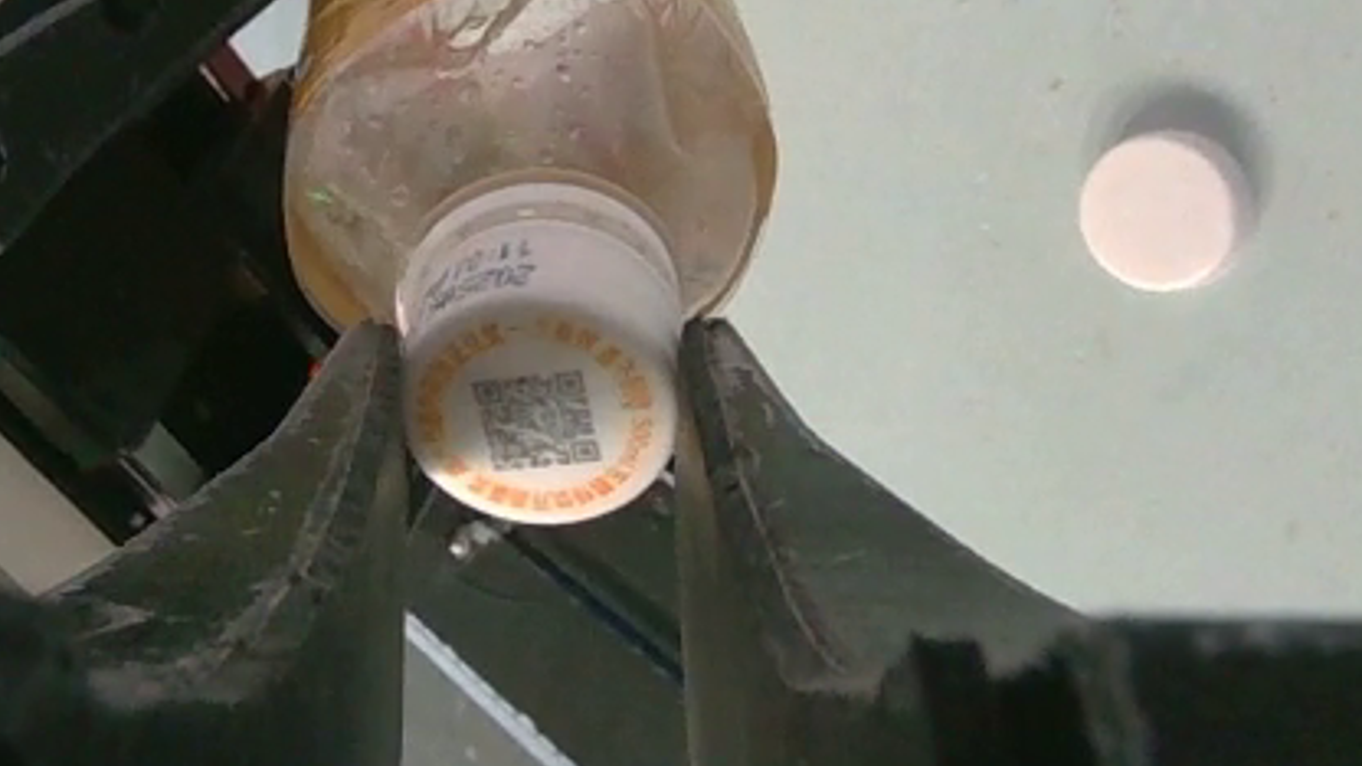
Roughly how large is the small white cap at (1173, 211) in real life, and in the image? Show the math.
Real size ≈ 3.9 cm
Edge pixels: (1082, 211), (1252, 211)
Size in the image = 1252 − 1082 = 170 px
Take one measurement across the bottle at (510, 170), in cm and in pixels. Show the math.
Real size ≈ 6.6 cm
Edge pixels: (316, 301), (737, 18)
Size in the image = √((737 − 316)² + (301 − 18)²) = 507 px
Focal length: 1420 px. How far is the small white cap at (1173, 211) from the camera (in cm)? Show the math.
Distance from the camera = focal length × real size ÷ size in the image = 1420 × 3.9 ÷ 170 = 32.6 cm
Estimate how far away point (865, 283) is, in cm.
41.3
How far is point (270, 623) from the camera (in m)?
0.075
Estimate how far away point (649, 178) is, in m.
0.169
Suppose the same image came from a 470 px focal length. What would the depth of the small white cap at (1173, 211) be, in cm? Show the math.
Distance from the camera = focal length × real size ÷ size in the image = 470 × 3.9 ÷ 170 = 10.8 cm
